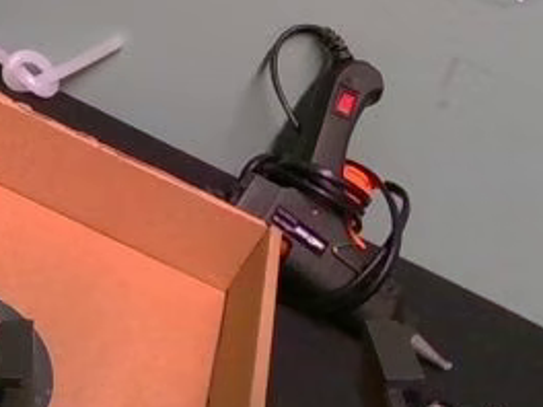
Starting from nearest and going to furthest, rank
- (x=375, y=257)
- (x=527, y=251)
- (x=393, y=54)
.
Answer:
(x=375, y=257) < (x=393, y=54) < (x=527, y=251)

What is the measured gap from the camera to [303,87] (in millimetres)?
397

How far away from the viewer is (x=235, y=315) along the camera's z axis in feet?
1.058

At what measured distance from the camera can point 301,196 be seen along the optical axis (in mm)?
352

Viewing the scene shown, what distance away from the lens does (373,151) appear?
41.0 centimetres

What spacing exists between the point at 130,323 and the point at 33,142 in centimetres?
8.3

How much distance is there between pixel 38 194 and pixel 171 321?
78mm

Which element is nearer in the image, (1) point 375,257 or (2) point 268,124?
(1) point 375,257

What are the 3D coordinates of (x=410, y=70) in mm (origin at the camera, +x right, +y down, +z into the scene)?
(65, -63, 388)

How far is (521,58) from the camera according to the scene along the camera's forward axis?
1.246 ft

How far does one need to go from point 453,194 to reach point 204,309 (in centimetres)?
14.9

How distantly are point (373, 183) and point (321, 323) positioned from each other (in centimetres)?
6.6

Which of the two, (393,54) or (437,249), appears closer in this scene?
(393,54)

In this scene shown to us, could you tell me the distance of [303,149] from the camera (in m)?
0.366

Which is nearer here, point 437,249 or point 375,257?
point 375,257

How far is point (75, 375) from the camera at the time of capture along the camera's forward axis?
0.287 meters

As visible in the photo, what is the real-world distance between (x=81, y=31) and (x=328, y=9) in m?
0.124

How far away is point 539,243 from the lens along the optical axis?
425 millimetres

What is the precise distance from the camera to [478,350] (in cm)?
40.4

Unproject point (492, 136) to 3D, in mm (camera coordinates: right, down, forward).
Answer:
(104, -33, 400)

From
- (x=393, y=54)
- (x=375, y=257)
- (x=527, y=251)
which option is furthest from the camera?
(x=527, y=251)

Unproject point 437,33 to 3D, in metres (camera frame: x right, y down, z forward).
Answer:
(0.076, -0.079, 0.378)

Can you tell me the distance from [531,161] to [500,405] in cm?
11.4
